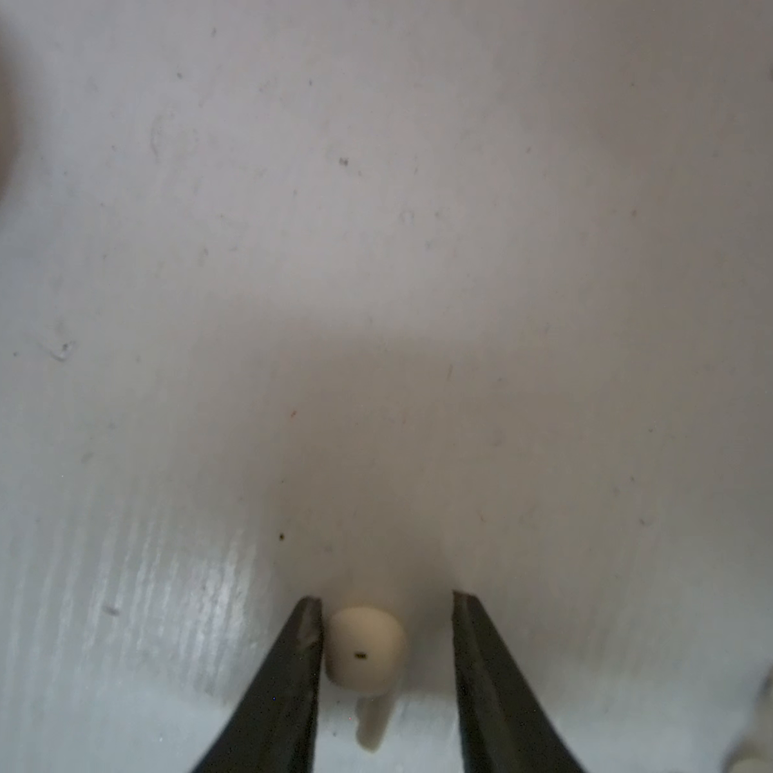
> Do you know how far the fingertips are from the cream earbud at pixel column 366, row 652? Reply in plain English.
Straight-line range from the fingertips to the cream earbud at pixel column 366, row 652: 0.6 cm.
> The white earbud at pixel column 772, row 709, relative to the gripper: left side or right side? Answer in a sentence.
Aligning the TCP with the white earbud at pixel column 772, row 709 requires a shift to the right.
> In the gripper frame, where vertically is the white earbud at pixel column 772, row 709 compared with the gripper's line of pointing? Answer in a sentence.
In the gripper frame, the vertical correction needed to align with the white earbud at pixel column 772, row 709 is 2.6 cm down.
